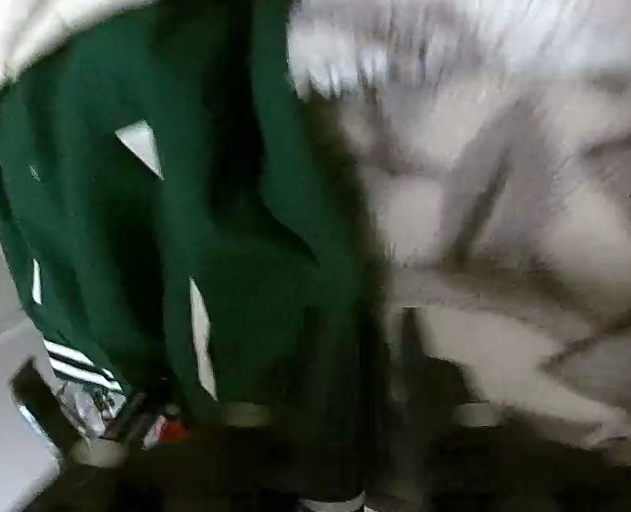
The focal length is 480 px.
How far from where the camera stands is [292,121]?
0.141 m

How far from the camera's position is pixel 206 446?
74mm

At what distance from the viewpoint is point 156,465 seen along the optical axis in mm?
70

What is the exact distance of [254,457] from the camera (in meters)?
0.074

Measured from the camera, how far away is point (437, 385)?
0.090 metres

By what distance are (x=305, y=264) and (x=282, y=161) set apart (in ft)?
0.112

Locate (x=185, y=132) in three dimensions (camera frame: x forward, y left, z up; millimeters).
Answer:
(141, 40, 37)

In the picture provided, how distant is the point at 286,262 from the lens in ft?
0.509

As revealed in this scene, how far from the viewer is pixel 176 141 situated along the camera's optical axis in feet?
0.467

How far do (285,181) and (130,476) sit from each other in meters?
0.099

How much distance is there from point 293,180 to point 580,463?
0.110m

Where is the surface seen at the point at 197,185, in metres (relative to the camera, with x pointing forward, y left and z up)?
(0.145, 0.037, 0.021)

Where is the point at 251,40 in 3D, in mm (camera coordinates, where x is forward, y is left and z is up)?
(139, 21, 66)

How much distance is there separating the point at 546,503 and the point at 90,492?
0.066 metres

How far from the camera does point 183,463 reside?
7.1 centimetres

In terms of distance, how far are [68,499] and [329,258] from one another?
0.109m

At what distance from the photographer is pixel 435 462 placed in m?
0.072
